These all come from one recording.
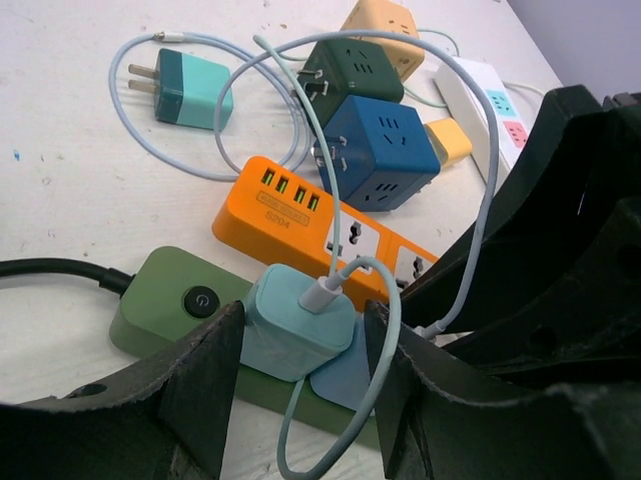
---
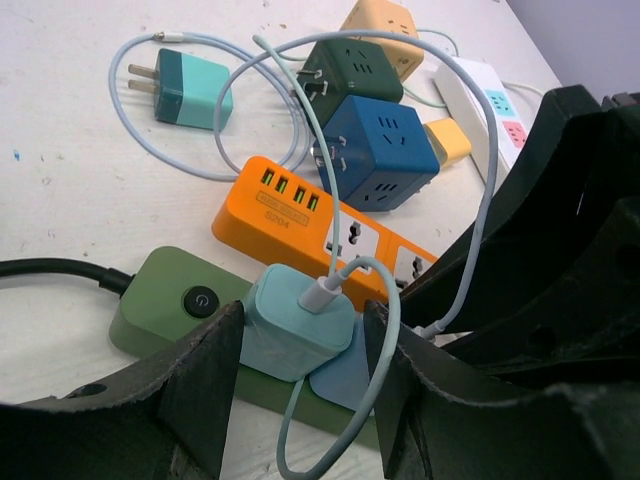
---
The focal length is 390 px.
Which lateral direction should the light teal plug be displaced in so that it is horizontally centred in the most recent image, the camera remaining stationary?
right

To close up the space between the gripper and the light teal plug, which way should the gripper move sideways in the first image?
left

